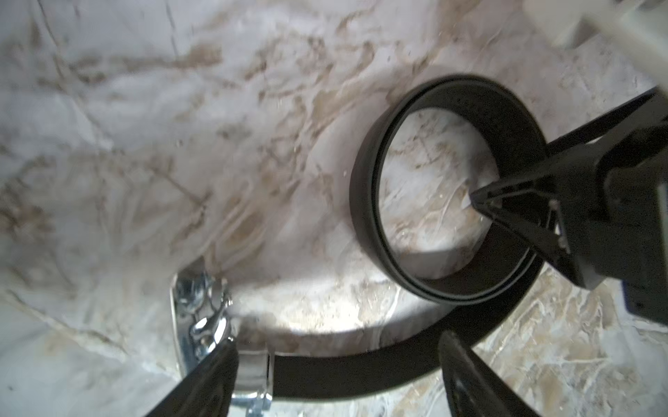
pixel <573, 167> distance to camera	97 mm
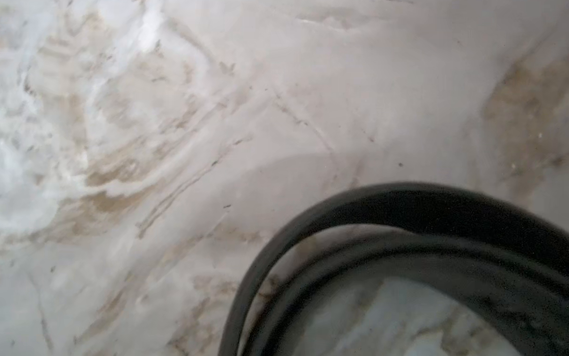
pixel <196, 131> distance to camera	130 mm
